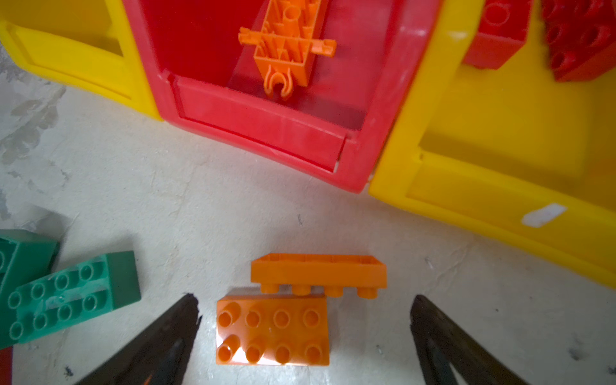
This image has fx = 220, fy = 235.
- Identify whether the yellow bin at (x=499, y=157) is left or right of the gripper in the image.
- right
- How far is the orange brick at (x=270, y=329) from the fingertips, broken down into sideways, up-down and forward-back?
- left 1.8 centimetres, then down 3.1 centimetres, then forward 1.3 centimetres
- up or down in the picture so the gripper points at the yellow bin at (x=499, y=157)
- up
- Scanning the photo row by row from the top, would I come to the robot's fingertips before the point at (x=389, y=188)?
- no
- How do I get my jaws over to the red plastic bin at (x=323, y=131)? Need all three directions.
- right 1.0 centimetres, then up 6.6 centimetres, then forward 3.5 centimetres
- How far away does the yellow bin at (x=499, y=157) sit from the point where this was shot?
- 12.4 centimetres
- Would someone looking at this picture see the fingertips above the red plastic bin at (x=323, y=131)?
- no
